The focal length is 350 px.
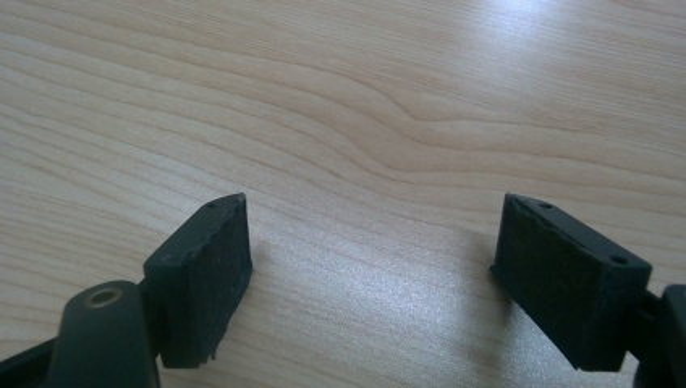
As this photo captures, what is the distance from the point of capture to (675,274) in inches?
4.11

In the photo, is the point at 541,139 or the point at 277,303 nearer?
the point at 277,303

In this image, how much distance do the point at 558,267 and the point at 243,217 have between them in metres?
0.069

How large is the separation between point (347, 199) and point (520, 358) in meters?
0.066

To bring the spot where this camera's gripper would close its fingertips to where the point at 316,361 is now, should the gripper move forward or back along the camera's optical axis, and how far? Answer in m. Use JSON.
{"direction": "back", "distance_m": 0.020}

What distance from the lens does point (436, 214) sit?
0.373ft

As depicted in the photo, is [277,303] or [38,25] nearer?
[277,303]

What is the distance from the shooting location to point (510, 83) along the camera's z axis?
0.143 metres

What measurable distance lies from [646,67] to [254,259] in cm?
17.6

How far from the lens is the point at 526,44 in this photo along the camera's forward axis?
0.508 feet

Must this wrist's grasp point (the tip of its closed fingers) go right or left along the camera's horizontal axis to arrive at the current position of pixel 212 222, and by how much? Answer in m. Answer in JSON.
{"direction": "left", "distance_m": 0.036}

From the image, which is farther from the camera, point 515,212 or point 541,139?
point 541,139

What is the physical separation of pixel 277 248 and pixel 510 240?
0.065 m

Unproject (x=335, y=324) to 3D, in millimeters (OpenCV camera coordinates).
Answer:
(-2, 36, 97)

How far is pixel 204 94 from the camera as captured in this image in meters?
0.140

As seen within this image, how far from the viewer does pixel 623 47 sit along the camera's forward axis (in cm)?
15.4

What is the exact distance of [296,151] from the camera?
126mm

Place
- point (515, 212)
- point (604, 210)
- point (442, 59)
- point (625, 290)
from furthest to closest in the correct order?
point (442, 59), point (604, 210), point (515, 212), point (625, 290)

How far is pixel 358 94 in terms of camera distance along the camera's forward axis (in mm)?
140

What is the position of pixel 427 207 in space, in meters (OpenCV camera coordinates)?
(0.028, 0.005, 0.115)

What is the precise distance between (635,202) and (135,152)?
6.80 inches

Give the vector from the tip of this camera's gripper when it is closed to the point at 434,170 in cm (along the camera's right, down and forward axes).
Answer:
(2.3, -1.5, 1.0)

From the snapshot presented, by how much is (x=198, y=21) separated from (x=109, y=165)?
3.22 inches

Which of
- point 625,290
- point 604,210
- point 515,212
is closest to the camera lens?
point 625,290

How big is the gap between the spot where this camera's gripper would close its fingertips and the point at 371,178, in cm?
1.4

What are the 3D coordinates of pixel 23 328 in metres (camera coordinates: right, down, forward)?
(-0.087, 0.037, 0.096)

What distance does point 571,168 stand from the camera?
0.122 metres
